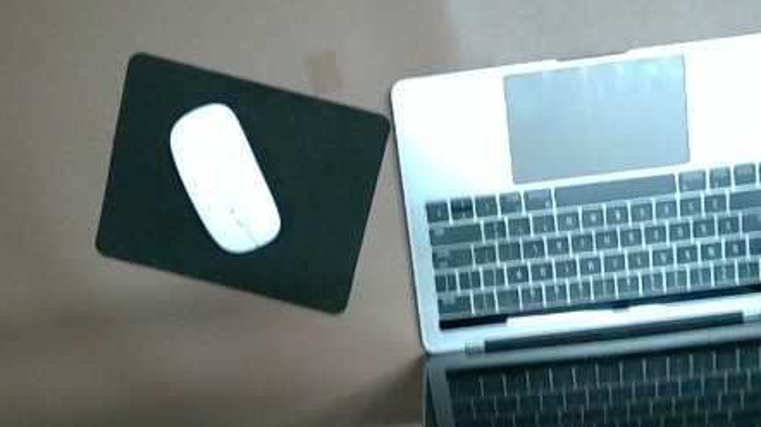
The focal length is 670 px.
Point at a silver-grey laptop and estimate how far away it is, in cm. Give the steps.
Location: (613, 195)
Edges: (593, 58), (627, 334)
Size in pixels = √((627 - 593)² + (334 - 58)²) = 278 px
True size ≈ 21.5 cm
Distance = focal length × true size / size in pixels = 670 × 21.5 / 278 = 51.8 cm
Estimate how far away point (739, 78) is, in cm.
49.4
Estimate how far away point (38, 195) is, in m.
0.528
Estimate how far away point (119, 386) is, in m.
0.555
